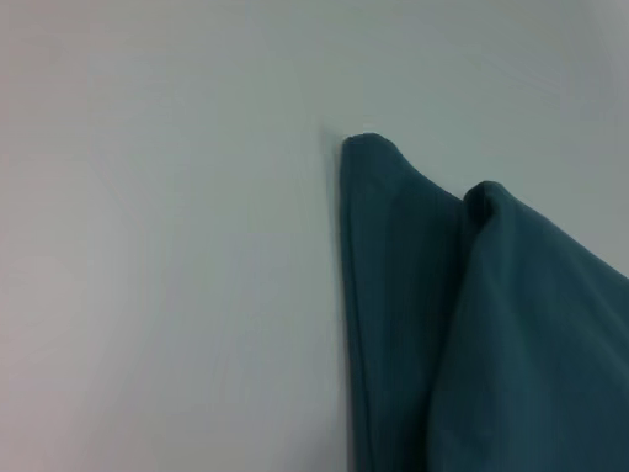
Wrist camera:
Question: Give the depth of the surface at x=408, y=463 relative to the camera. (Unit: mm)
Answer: The range from the camera to the surface at x=408, y=463 is 240 millimetres.

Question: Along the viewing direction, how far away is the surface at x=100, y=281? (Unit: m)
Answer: The depth of the surface at x=100, y=281 is 0.199 metres.

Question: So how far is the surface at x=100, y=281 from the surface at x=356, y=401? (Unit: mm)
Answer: A straight line from the surface at x=100, y=281 to the surface at x=356, y=401 would be 89 millimetres long.

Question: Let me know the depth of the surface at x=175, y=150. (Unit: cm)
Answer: Looking through the camera, the surface at x=175, y=150 is about 24.3 centimetres away.

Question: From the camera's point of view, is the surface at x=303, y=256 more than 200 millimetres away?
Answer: yep

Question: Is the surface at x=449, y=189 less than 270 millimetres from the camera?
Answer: nope

